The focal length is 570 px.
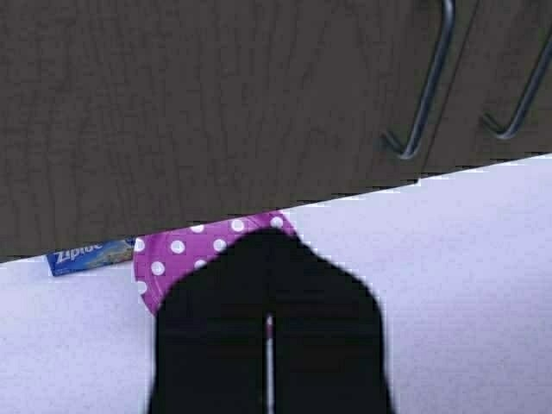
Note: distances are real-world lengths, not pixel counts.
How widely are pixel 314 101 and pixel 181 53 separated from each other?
8.6 centimetres

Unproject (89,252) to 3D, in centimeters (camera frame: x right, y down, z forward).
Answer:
(-22.9, 3.1, 66.2)

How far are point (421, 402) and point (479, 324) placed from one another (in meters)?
0.132

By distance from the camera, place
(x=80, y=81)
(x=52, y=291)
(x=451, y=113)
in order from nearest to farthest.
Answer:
(x=80, y=81) < (x=451, y=113) < (x=52, y=291)

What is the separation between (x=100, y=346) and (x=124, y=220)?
32.2 centimetres

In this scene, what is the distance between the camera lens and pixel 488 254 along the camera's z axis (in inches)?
29.33

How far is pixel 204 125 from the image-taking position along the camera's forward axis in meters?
0.321

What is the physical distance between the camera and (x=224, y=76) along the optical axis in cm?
30.5

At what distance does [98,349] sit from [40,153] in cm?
36.4

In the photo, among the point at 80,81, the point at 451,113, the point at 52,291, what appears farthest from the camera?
the point at 52,291

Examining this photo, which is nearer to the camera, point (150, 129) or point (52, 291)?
point (150, 129)

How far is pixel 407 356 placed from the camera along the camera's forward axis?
0.622 m

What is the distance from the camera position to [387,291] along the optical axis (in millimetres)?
689

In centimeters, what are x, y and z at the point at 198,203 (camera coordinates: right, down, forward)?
(-5.4, -1.3, 35.3)

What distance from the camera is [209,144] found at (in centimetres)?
33.0

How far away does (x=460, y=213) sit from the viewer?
0.801 meters

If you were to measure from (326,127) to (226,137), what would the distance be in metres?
0.063

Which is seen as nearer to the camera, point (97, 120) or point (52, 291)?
point (97, 120)

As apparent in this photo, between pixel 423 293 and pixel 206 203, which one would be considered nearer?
pixel 206 203

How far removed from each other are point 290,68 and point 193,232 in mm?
363

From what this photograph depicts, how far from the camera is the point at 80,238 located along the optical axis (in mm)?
334

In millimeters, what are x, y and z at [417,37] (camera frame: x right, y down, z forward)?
(75, -108, 331)

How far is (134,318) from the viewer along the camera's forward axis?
25.24 inches
